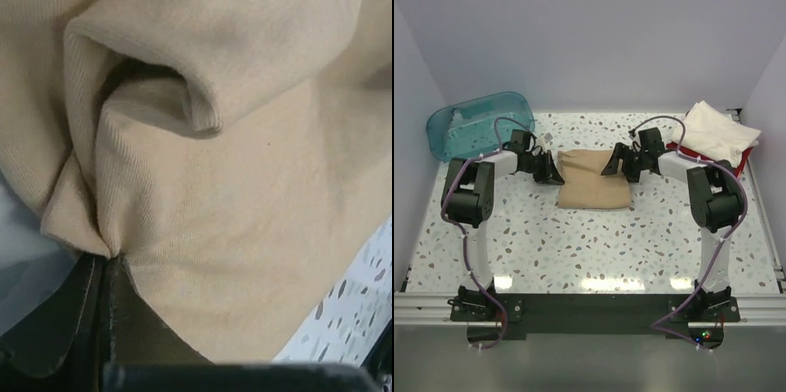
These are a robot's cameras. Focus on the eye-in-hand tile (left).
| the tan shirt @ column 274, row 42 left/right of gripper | right |
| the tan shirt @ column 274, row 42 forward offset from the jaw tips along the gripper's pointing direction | 1.0 inches |
